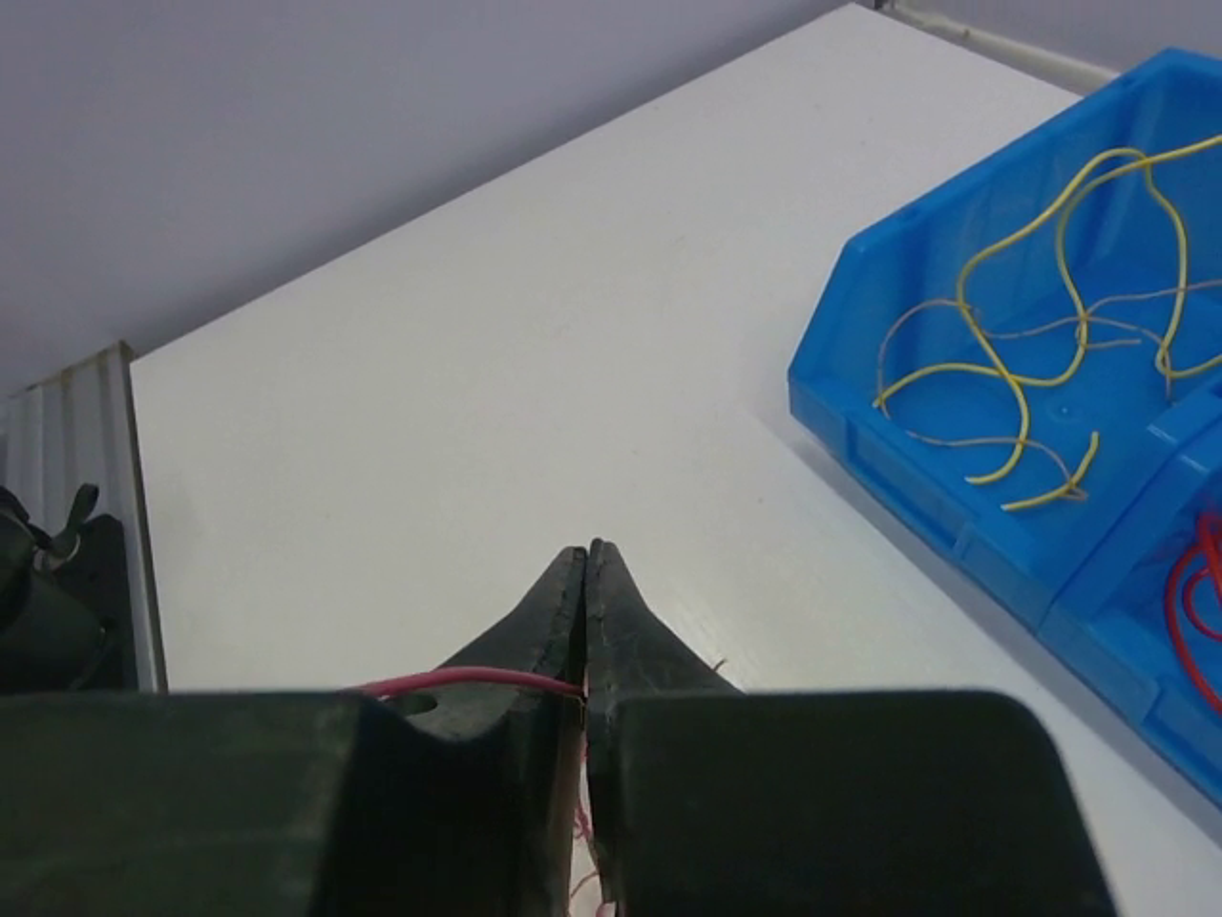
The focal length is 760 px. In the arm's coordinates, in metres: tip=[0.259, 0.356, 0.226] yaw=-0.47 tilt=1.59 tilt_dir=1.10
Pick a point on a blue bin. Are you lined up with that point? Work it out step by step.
Blue bin: pixel (917, 488)
Going straight down, the gripper lands at: (704, 840)
Gap right in the picture: about 0.107 m
Gap up in the picture: about 0.118 m
Picture right, in the arm's axes = (cos(yaw), sin(yaw)) = (cos(-0.47), sin(-0.47)) = (0.892, -0.453)
Picture up, in the arm's axes = (-sin(yaw), cos(yaw)) = (0.453, 0.892)
Move = gap right * picture right + gap up * picture up = 0.107 * (0.892, -0.453) + 0.118 * (0.453, 0.892) = (0.149, 0.057) m
Target = tip + move = (0.259, 0.356) + (0.149, 0.057) = (0.408, 0.413) m
Length of the move = sqrt(0.149^2 + 0.057^2) = 0.160 m
Lined up (within 0.02 m)? 0.160 >= 0.02, so no
